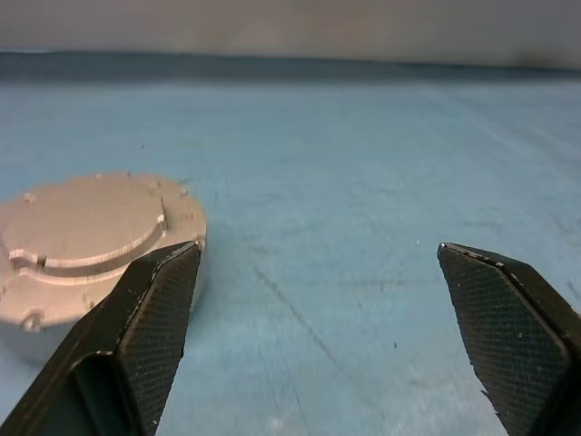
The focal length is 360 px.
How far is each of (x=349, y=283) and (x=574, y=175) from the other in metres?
0.262

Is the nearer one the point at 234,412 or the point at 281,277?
the point at 234,412

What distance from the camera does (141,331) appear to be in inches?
2.62

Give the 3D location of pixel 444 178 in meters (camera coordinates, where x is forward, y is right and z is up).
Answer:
(0.276, 0.121, 0.035)

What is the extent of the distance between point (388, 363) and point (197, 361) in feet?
0.249

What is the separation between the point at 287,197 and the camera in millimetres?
232

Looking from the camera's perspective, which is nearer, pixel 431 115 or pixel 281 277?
pixel 281 277

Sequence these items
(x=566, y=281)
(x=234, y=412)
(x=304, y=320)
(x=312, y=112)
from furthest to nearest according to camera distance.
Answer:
(x=312, y=112) > (x=566, y=281) > (x=304, y=320) > (x=234, y=412)

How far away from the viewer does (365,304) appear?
168 millimetres

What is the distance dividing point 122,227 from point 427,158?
249 millimetres

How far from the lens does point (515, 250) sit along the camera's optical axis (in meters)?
0.214

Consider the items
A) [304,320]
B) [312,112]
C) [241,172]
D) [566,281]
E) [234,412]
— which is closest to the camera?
[234,412]

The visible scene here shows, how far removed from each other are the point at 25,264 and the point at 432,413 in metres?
0.158

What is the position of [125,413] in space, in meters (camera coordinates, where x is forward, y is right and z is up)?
(0.064, -0.029, -0.034)

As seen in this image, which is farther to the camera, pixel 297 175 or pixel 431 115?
pixel 431 115

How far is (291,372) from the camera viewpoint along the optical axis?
0.138 metres

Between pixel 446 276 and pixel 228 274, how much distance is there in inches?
4.07

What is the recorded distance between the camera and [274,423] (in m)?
0.123

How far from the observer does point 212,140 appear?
11.25 inches

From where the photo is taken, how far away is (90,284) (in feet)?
0.414

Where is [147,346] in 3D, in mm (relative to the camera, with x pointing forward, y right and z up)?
(69, -27, -24)

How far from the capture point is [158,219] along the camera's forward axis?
148 millimetres

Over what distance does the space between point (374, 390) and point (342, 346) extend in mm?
21
